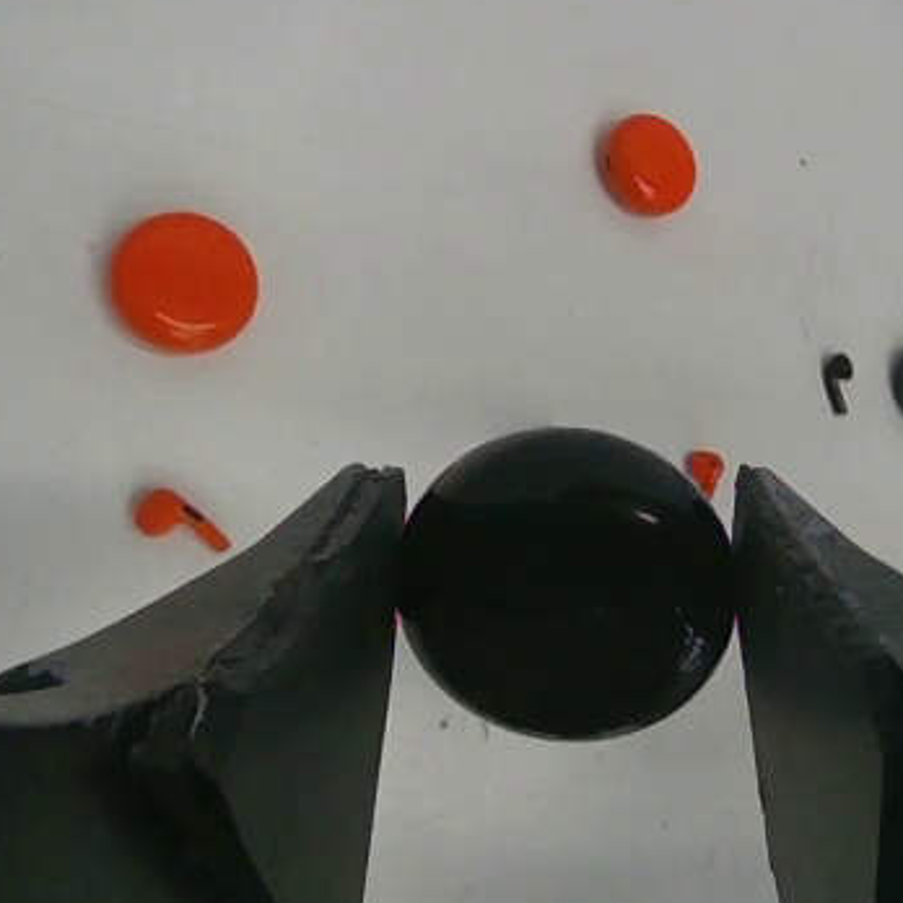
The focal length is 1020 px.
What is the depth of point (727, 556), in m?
0.140
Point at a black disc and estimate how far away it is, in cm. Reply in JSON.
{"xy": [564, 559], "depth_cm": 13.6}
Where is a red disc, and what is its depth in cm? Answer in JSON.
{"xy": [185, 278], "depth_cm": 34.0}
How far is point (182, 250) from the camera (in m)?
0.342
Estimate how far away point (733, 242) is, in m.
0.517
